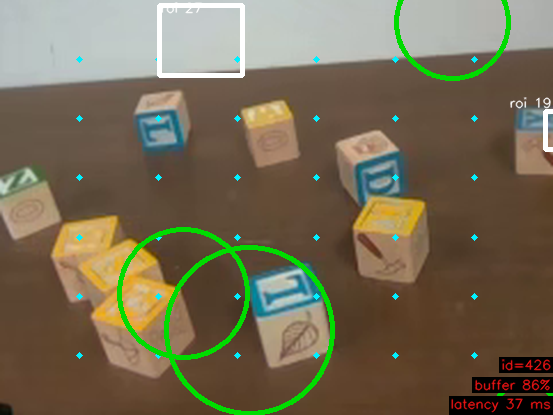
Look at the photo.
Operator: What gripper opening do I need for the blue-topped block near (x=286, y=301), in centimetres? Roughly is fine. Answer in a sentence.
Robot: It's about 3 centimetres across.
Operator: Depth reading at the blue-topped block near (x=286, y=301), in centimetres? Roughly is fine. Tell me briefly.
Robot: Looks like 33 centimetres.
